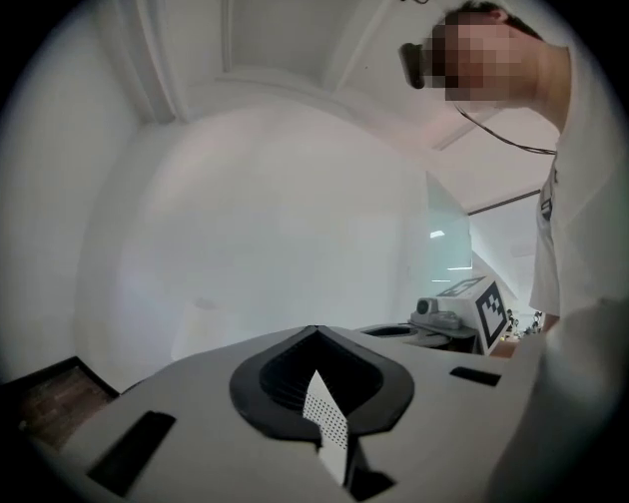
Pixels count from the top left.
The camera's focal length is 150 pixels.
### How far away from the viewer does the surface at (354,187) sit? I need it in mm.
About 917 mm

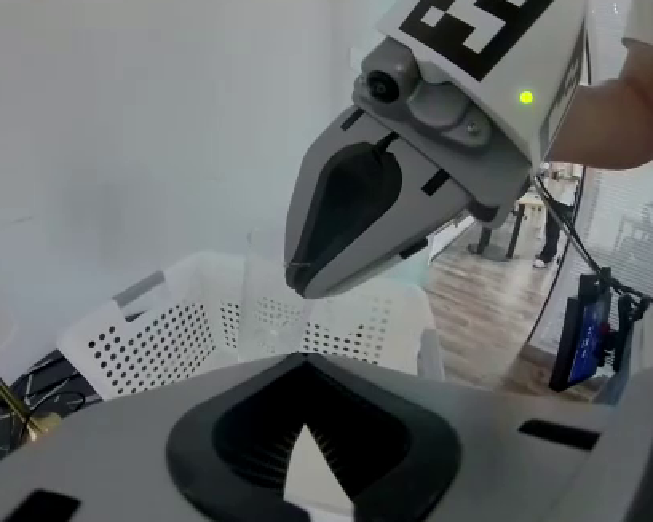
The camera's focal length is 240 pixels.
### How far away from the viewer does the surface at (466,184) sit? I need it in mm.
About 95 mm

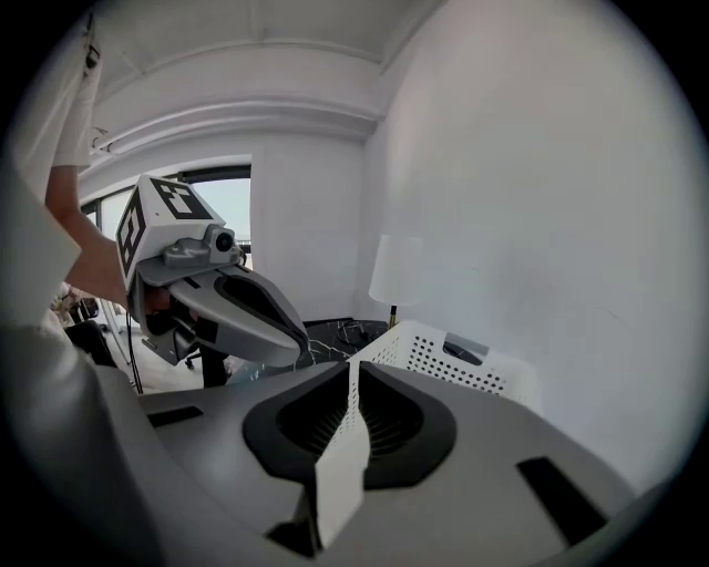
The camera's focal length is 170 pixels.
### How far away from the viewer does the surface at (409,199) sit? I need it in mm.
About 865 mm

